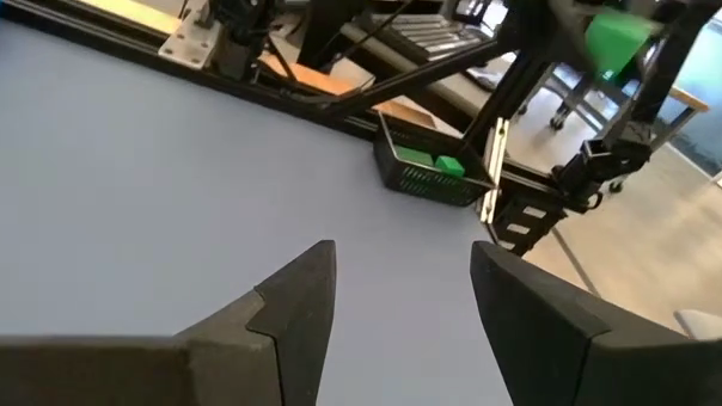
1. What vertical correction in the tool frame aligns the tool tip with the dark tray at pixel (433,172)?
8.0 cm down
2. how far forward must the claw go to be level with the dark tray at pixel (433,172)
35.7 cm
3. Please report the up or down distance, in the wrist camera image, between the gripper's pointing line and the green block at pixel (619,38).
6.6 cm up
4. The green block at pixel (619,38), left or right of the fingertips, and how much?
15.7 cm to the right
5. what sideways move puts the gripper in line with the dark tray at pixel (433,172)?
7.0 cm to the right
